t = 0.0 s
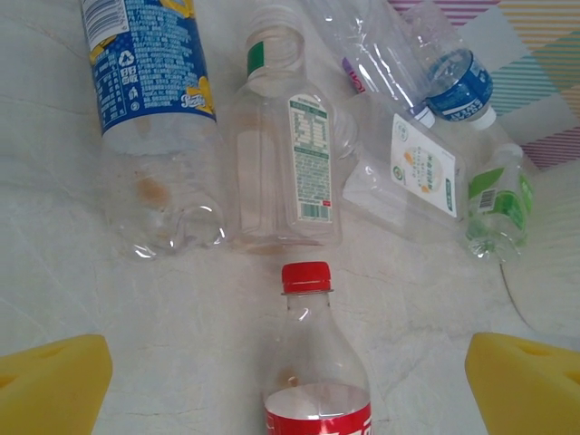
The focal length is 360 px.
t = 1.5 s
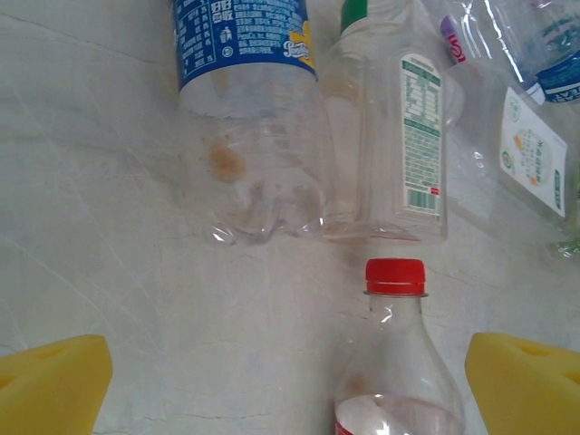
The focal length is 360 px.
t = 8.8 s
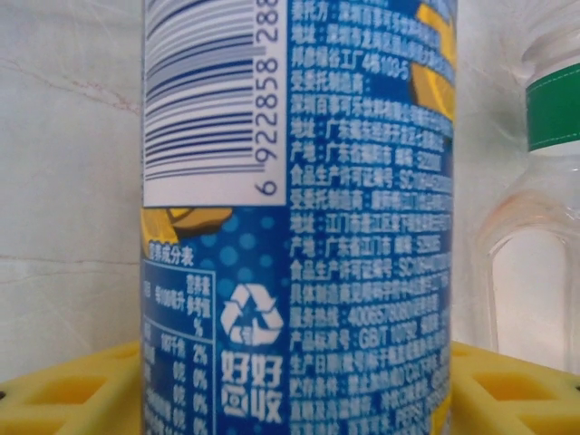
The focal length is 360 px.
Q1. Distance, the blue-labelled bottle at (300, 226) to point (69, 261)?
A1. around 7 cm

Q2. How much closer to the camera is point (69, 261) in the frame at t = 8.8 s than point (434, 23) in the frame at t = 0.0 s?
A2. 28 cm

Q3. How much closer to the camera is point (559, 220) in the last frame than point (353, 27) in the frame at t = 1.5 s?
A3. 6 cm

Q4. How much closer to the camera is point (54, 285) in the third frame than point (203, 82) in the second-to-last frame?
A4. 4 cm

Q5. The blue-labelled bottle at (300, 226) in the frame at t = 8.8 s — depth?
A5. around 5 cm

